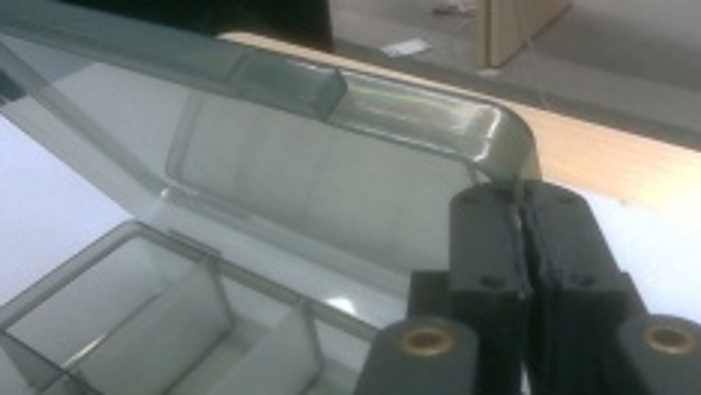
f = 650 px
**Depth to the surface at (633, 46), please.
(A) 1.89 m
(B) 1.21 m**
(A) 1.89 m

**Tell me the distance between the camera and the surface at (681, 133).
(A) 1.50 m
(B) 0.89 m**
(A) 1.50 m

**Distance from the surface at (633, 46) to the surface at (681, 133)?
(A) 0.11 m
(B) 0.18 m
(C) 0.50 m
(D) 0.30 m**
(C) 0.50 m

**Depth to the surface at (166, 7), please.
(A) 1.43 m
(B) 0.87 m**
(A) 1.43 m

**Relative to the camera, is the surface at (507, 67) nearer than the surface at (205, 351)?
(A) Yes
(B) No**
(B) No

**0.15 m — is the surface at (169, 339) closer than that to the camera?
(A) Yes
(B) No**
(B) No

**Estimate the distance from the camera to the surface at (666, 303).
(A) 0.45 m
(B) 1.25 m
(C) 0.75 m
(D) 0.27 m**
(D) 0.27 m

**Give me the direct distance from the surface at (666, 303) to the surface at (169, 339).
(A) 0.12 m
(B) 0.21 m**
(B) 0.21 m

